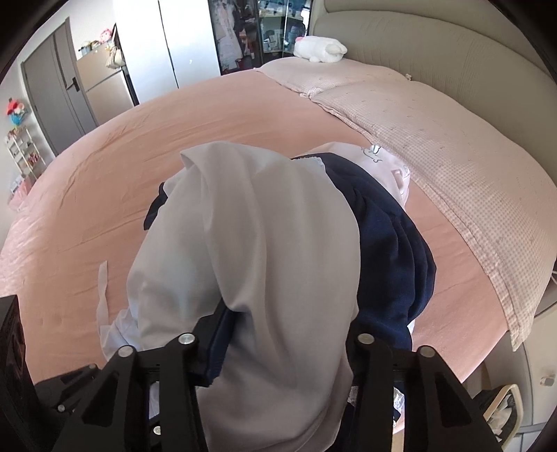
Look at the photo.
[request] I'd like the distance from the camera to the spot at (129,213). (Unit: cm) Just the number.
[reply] 29.1
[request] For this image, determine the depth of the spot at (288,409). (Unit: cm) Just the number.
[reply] 6.8
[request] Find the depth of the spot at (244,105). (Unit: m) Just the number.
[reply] 0.515
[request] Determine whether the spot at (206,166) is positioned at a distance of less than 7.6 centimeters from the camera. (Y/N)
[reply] N
